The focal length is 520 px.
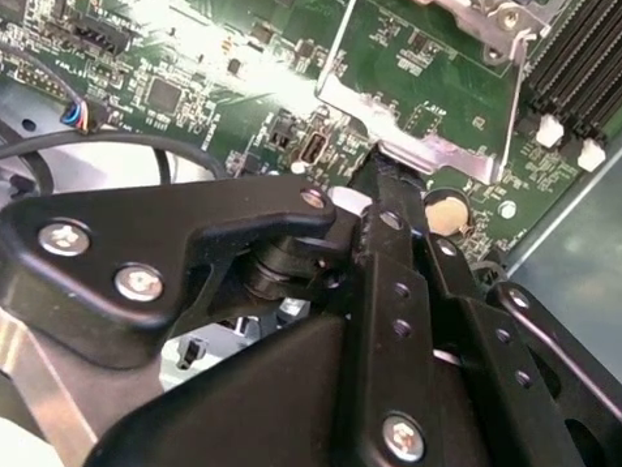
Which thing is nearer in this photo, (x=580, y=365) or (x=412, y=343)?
(x=412, y=343)

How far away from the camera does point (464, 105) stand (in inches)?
7.59

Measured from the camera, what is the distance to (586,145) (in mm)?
184

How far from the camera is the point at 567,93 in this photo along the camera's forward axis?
0.601 ft

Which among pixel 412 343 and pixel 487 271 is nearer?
pixel 412 343

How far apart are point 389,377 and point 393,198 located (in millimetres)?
75

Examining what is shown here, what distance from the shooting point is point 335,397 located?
7.2cm

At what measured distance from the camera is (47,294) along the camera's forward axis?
6.6 cm

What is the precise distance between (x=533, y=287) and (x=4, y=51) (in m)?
0.225

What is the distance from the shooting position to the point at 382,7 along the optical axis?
0.174m

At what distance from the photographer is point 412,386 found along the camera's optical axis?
7.1 centimetres

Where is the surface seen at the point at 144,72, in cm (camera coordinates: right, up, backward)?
(-6.2, 6.0, -19.4)

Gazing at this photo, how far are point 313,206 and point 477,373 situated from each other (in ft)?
0.158

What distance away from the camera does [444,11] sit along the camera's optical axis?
0.173 m

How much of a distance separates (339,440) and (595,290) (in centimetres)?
15.4

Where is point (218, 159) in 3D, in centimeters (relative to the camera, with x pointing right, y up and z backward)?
(-3.7, 3.0, -21.4)
